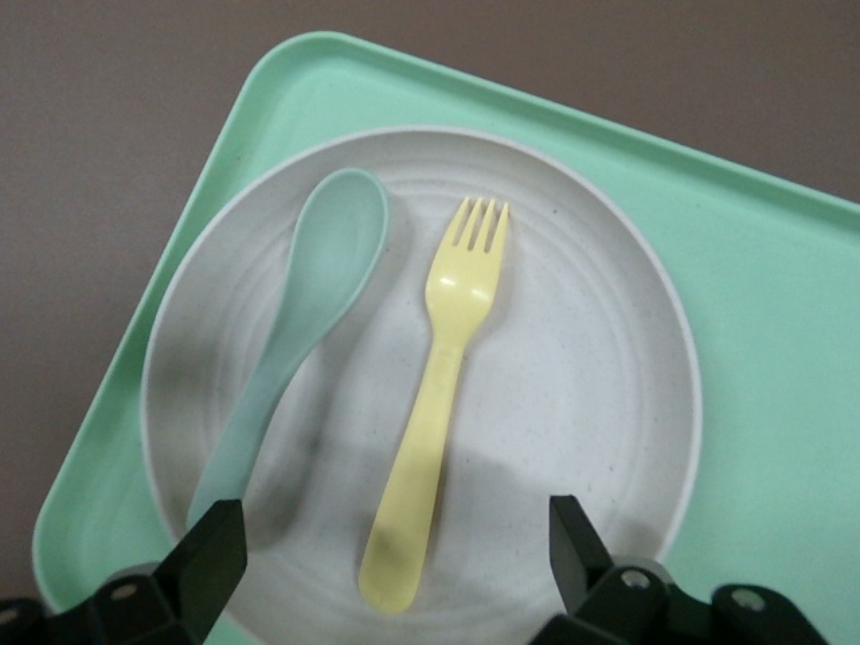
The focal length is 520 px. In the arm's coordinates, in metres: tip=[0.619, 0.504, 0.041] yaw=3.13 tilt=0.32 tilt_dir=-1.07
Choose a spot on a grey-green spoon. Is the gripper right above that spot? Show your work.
Grey-green spoon: at (296, 336)
Spot straight below the gripper: (412, 501)
Offset right in the image ≈ -0.039 m
Offset up in the image ≈ 0.059 m
Image right, in the arm's axes = (cos(yaw), sin(yaw)) = (cos(3.13), sin(3.13)) = (-1.000, 0.012)
Image up, in the arm's axes = (-sin(yaw), cos(yaw)) = (-0.012, -1.000)
Move = offset right × image right + offset up × image up = -0.039 × (-1.000, 0.012) + 0.059 × (-0.012, -1.000) = (0.038, -0.059) m
Target = tip + move = (0.619, 0.504) + (0.038, -0.059) = (0.657, 0.445) m
Length of the move = √(0.038² + (-0.059)²) = 0.070 m
Lined up (within 0.02 m)? 0.070 ≥ 0.02, so no
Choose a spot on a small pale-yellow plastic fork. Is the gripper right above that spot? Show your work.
Small pale-yellow plastic fork: at (438, 398)
Spot straight below the gripper: (412, 501)
Offset right in the image ≈ 0.010 m
Offset up in the image ≈ 0.036 m
Image right, in the arm's axes = (cos(yaw), sin(yaw)) = (cos(3.13), sin(3.13)) = (-1.000, 0.012)
Image up, in the arm's axes = (-sin(yaw), cos(yaw)) = (-0.012, -1.000)
Move = offset right × image right + offset up × image up = 0.010 × (-1.000, 0.012) + 0.036 × (-0.012, -1.000) = (-0.010, -0.036) m
Target = tip + move = (0.619, 0.504) + (-0.010, -0.036) = (0.609, 0.468) m
Length of the move = √((-0.010)² + (-0.036)²) = 0.037 m
Lined up (within 0.02 m)? 0.037 ≥ 0.02, so no
